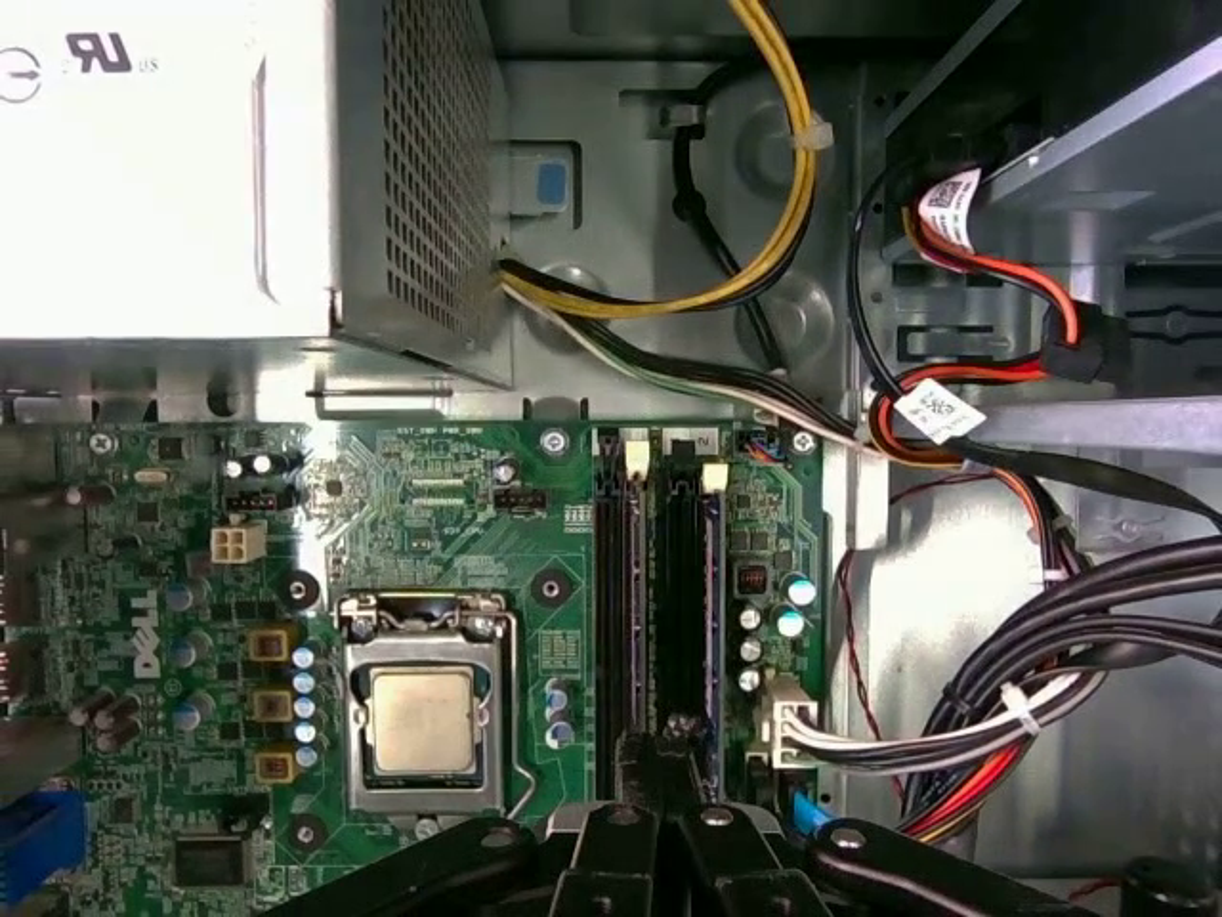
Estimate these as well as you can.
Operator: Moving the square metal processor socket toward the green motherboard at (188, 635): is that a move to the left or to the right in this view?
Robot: left
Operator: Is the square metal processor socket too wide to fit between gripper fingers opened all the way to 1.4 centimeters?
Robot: yes
